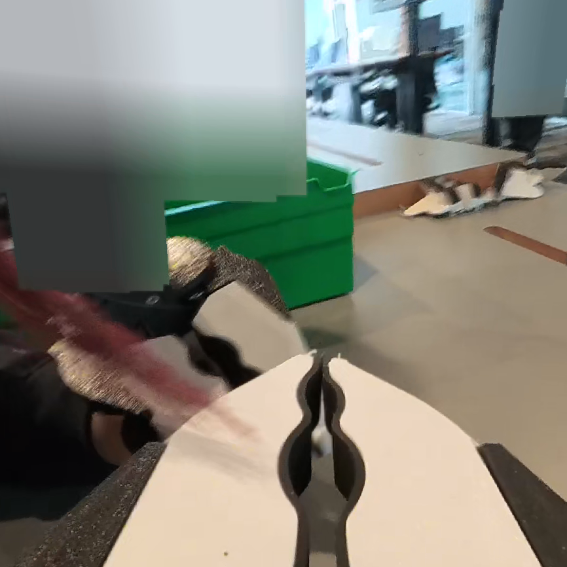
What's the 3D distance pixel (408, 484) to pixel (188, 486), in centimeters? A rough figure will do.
4 cm

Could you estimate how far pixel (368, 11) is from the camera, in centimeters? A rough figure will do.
530 cm

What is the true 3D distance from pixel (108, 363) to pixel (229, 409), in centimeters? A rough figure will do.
3 cm

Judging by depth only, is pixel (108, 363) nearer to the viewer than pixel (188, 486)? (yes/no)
No

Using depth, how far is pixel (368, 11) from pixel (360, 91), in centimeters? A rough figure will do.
84 cm

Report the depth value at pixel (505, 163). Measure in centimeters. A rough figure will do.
70 cm

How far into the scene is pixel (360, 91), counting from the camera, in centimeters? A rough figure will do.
495 cm

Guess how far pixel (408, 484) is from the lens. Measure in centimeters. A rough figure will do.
8 cm

